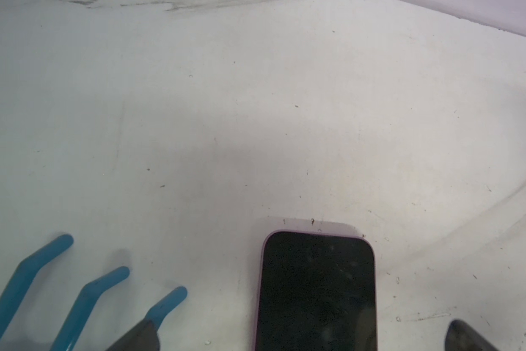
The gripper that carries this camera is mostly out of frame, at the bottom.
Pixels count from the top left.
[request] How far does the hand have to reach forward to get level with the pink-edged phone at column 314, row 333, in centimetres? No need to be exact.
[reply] 4 cm.
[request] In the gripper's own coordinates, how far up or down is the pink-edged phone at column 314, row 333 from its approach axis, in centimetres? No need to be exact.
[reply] 6 cm down.
